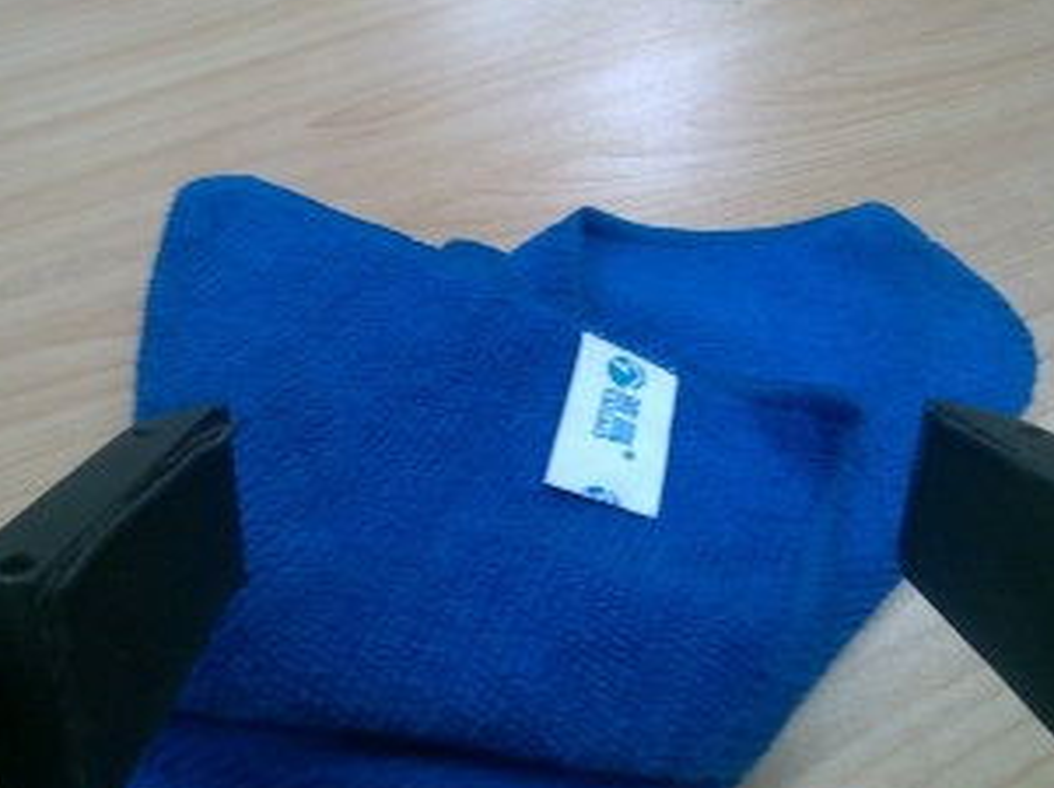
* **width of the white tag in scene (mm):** 22
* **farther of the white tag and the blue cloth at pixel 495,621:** white tag
